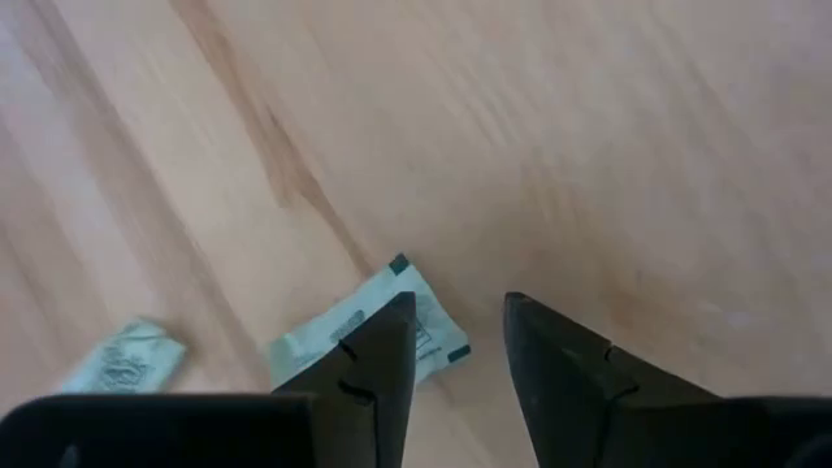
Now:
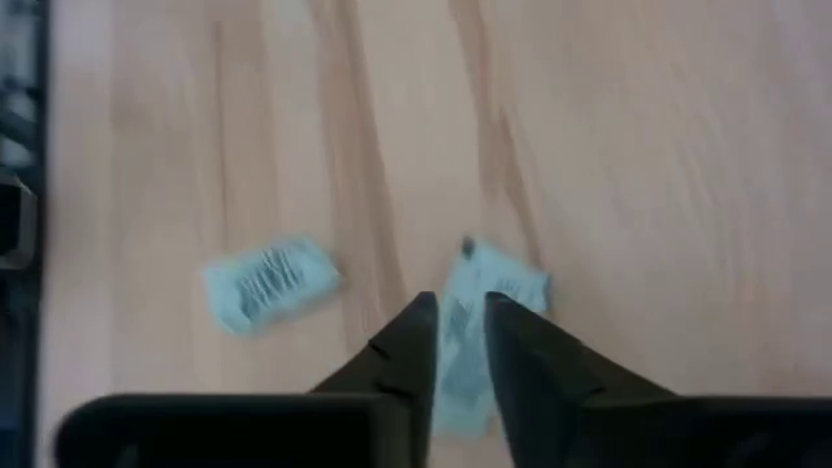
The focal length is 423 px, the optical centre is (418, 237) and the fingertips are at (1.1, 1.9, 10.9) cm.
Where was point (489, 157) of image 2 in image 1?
[274, 166]
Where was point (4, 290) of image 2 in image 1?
out of view
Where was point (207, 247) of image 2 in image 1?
[50, 364]
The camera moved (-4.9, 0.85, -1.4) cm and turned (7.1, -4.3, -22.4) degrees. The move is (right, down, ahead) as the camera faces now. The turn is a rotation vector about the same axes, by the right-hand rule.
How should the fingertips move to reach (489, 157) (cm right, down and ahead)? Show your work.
In image 1: (274, 166)
Lens distortion: small
Corrected for the turn = (274, 166) rotated by (-7.1, 4.3, 22.4) degrees = (337, 177)
Shift in x = 337 - 489 = -152 px
Pixels from centre = 337 - 418 = -81 px
Depth = (focal length * move right - pixels from centre * move ahead) / shift = (423 * (-4.9) - (-81) * (-1.4)) / (-152) = (-2072.7 - 113.4) / (-152) = -2186.1 / (-152) = 14.4 cm
Right of the camera = (x - centre x) * depth / focal length = (489 - 418) * 14.4 / 423 = 2.4 cm
Down from the camera = (y - centre y) * depth / focal length = (157 - 237) * 14.4 / 423 = -2.7 cm
Offset = (right, down, depth) - fingertips = (2.4, -2.7, 14.4) - (1.1, 1.9, 10.9) = (1.3, -4.6, 3.5) cm
Is that point where the fingertips would close? no
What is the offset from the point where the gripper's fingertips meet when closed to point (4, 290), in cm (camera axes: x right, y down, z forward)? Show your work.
In image 1: out of view, so can't triangulate
Depth by eye: about 20.2 cm
Right of the camera: about -20.0 cm
Down from the camera: about 2.6 cm
Offset = (right, down, depth) - fingertips = (-20.0, 2.6, 20.2) - (1.1, 1.9, 10.9) = (-21.1, 0.7, 9.3) cm
Is that point where the fingertips would close? no
